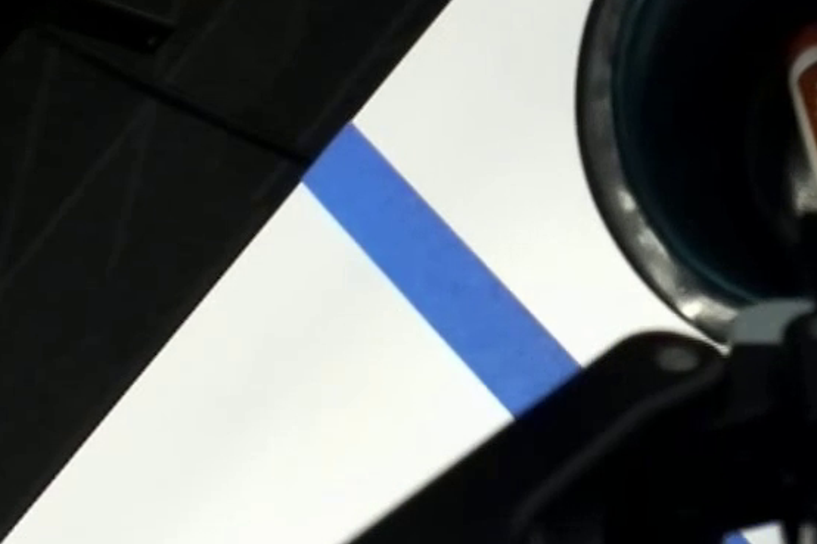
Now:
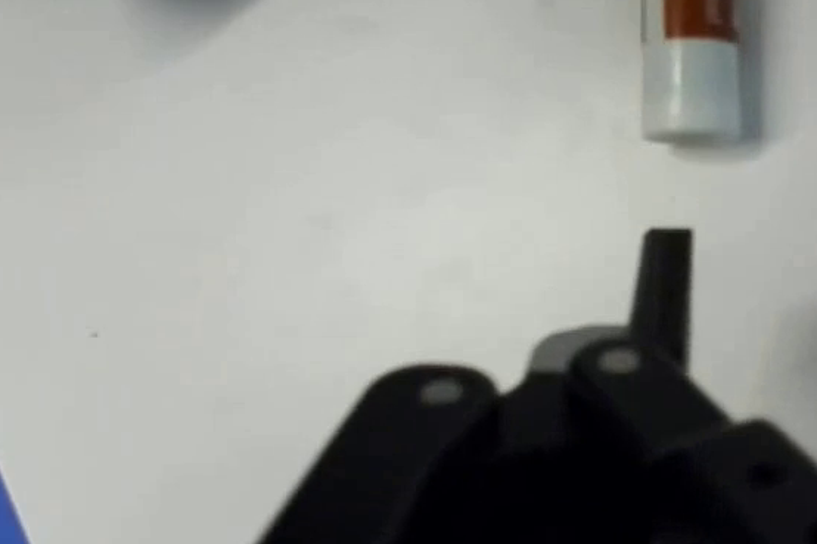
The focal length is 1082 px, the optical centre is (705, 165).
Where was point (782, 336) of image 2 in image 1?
out of view
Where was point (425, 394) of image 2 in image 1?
on the gripper
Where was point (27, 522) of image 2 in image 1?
out of view
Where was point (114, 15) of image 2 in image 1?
out of view
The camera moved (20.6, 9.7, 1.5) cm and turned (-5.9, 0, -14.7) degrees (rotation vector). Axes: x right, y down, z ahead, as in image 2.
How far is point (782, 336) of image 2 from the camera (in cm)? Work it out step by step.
In image 1: out of view, so can't triangulate
Depth ≈ 20.3 cm
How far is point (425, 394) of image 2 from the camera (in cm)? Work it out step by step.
In image 1: it moves with the camera, so can't triangulate
Depth ≈ 11.2 cm
